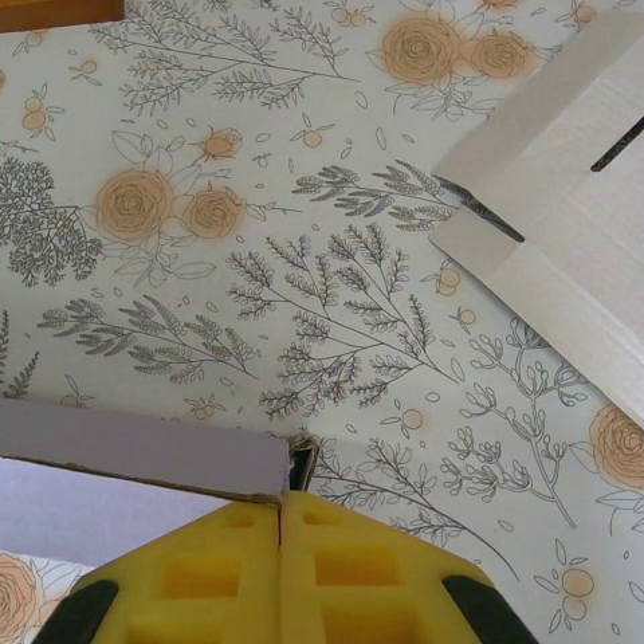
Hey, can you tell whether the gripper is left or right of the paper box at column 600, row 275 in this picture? left
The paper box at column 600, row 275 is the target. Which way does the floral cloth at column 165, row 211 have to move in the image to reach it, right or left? right
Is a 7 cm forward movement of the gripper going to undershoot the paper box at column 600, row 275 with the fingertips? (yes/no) yes
